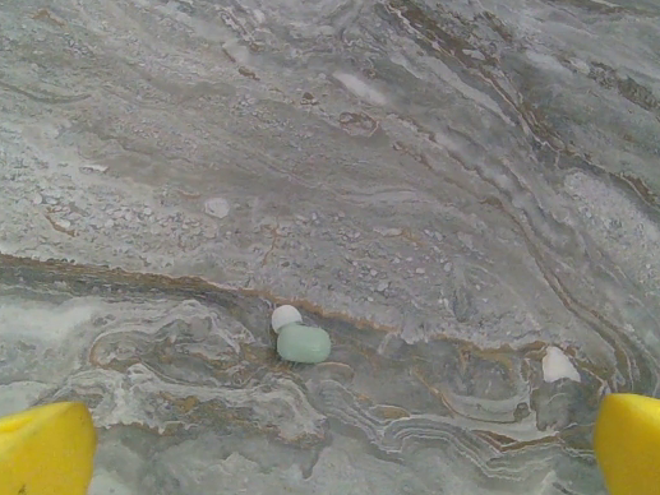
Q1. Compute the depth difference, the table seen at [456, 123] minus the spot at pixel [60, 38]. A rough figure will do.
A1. Depth difference is 6 centimetres.

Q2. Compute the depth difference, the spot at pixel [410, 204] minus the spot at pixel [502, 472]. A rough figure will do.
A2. Depth difference is 5 centimetres.

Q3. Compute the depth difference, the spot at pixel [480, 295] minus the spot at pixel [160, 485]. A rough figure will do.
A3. Depth difference is 7 centimetres.

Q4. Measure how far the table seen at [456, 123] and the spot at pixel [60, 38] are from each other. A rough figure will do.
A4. Just about 21 centimetres.

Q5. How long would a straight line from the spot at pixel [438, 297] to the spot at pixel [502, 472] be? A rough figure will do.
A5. roughly 8 centimetres

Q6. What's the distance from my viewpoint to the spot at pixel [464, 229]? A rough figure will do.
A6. The spot at pixel [464, 229] sits about 26 centimetres away.

